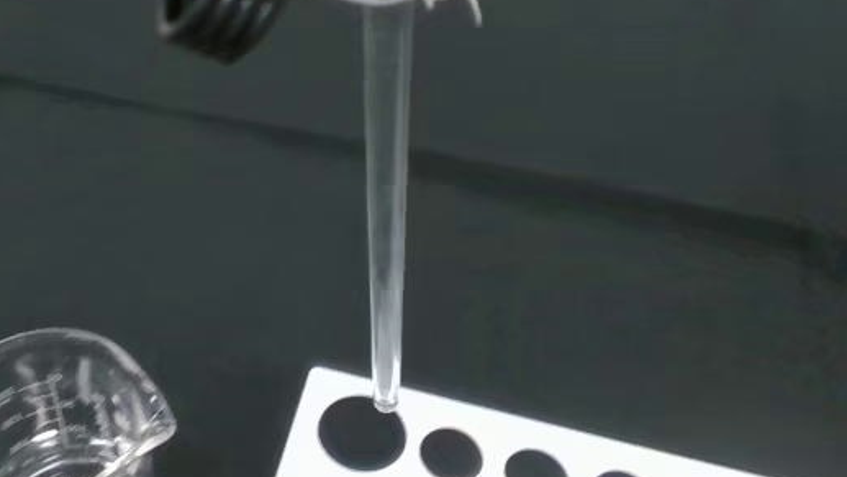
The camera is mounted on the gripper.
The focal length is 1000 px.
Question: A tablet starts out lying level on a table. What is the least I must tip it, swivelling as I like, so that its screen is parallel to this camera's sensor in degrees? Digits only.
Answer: 42

